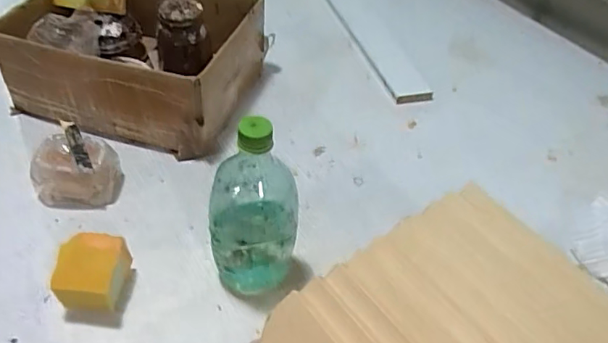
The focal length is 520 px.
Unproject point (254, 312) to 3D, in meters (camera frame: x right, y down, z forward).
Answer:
(-0.053, 0.151, 0.546)

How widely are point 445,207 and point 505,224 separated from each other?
55 mm

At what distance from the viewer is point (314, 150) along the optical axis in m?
0.734

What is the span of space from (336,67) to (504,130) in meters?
0.282

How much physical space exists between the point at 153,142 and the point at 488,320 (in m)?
0.478

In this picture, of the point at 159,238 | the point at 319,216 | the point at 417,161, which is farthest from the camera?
the point at 417,161

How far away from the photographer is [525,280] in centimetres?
44.9

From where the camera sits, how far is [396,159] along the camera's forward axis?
740 millimetres

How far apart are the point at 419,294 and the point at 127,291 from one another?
1.012 feet

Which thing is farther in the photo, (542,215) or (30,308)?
(542,215)

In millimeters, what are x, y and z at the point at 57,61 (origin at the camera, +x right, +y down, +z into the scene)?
(-321, -144, 664)

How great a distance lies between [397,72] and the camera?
42.33 inches

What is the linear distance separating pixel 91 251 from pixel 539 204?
0.557 metres

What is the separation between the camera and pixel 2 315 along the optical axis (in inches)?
20.19

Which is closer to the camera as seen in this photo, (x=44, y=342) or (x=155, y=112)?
(x=44, y=342)

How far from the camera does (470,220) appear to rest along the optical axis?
48.2cm

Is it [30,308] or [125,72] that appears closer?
[30,308]

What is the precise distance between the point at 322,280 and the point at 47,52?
48.9cm

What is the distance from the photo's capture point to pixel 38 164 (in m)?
0.599

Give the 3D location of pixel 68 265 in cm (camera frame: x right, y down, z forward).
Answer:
(-23.3, 9.3, 49.3)

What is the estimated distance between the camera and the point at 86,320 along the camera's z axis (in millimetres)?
517

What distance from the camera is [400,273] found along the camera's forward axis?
1.425ft

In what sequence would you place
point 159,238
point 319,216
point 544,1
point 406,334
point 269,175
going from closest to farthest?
point 406,334 < point 269,175 < point 159,238 < point 319,216 < point 544,1
